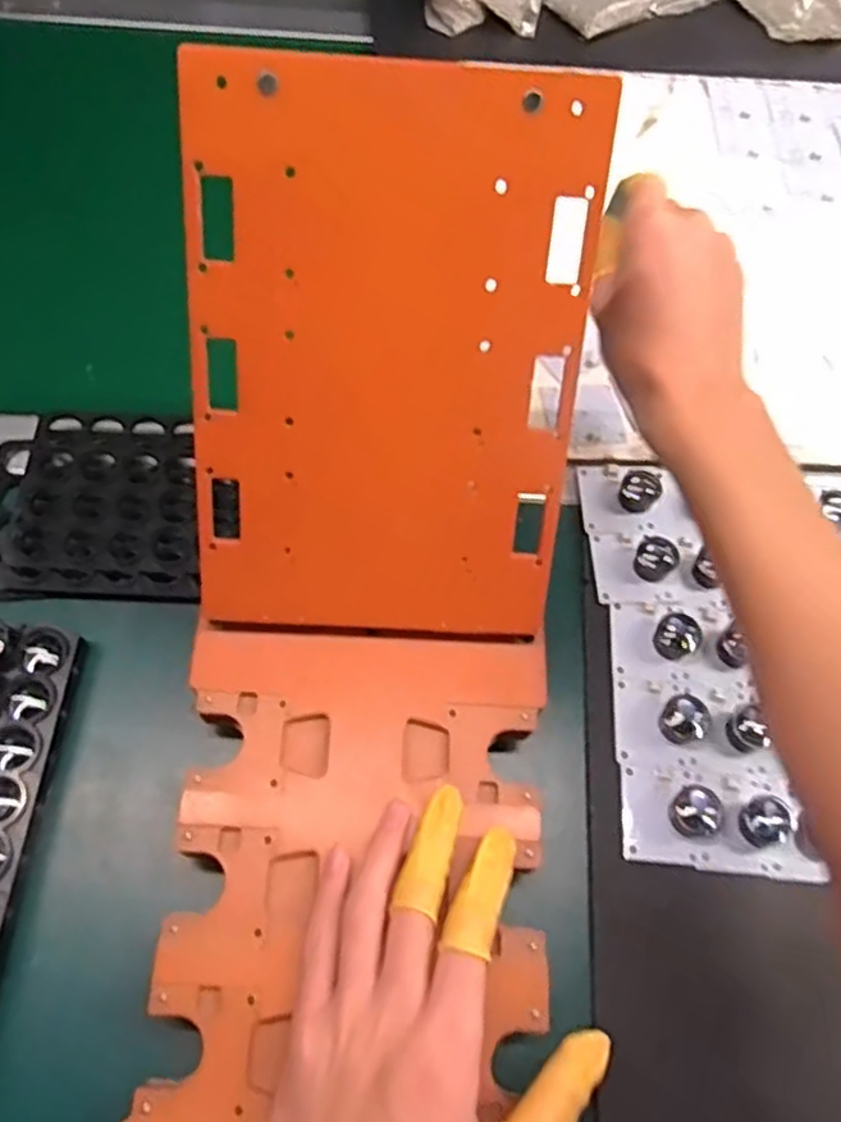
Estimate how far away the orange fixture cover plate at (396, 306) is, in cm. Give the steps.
Edges: (403, 60), (403, 637)
True span ≈ 24.1 cm
Apparent span = 637 - 60 = 577 px
Focal length ≈ 790 px
Depth = focal length * true span / apparent span = 790 * 24.1 / 577 = 33.0 cm
